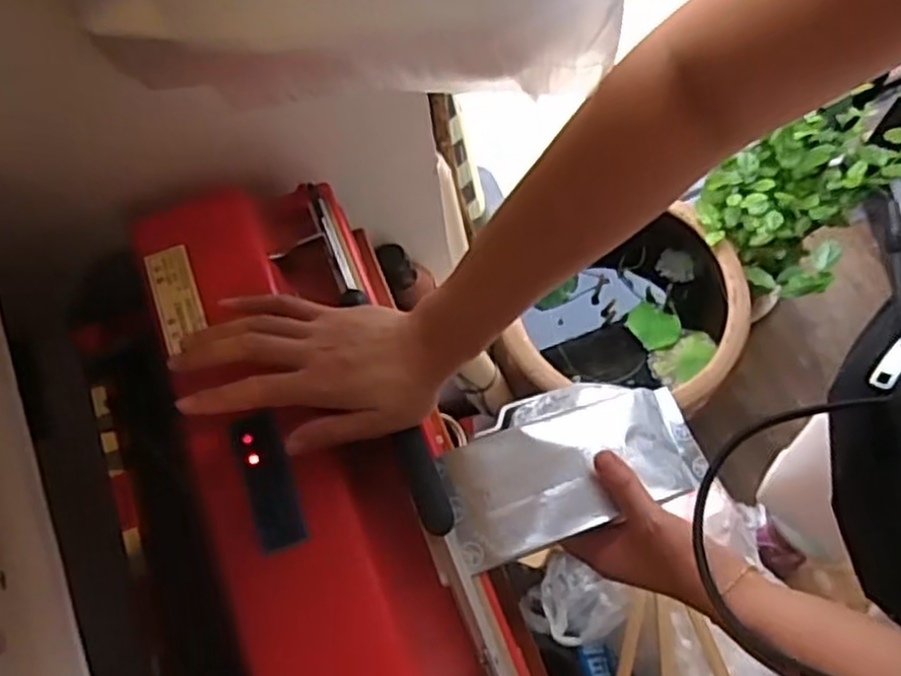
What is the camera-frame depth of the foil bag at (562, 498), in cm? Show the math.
Opposite edges: (451, 535), (695, 441)
Physical size parallel to the image plane ≈ 17.6 cm
Size in pixels = √((695 - 451)² + (535 - 441)²) = 261 px
Focal length ≈ 770 px
Depth = focal length · physical size / size in pixels = 770 · 17.6 / 261 = 51.9 cm
